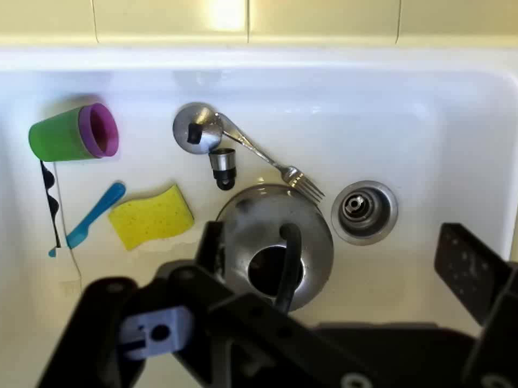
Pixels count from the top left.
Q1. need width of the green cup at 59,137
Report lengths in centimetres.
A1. 6.7

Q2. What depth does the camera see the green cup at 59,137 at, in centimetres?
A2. 52.5

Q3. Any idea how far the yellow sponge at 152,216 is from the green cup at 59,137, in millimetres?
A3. 173

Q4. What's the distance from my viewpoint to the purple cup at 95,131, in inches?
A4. 21.8

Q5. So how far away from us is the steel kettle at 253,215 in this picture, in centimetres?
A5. 56.2

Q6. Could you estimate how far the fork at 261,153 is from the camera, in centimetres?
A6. 60.7

